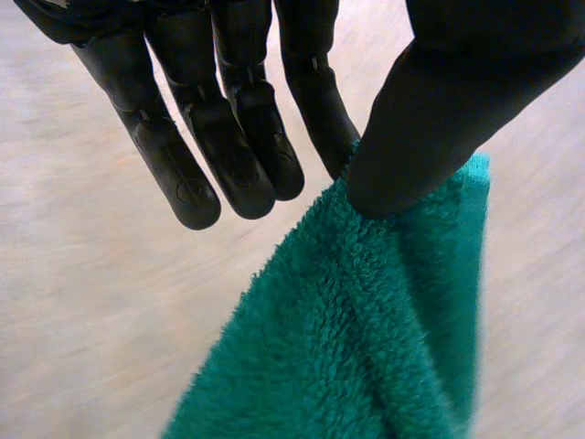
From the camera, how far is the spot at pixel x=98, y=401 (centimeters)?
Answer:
I'd estimate 47 centimeters.
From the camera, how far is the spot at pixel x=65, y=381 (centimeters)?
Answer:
I'd estimate 47 centimeters.
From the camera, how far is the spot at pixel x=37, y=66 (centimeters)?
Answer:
I'd estimate 62 centimeters.
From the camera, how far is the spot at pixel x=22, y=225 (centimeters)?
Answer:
I'd estimate 53 centimeters.
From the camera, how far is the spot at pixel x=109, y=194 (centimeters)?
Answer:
I'd estimate 56 centimeters.
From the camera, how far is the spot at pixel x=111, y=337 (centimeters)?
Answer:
I'd estimate 50 centimeters.
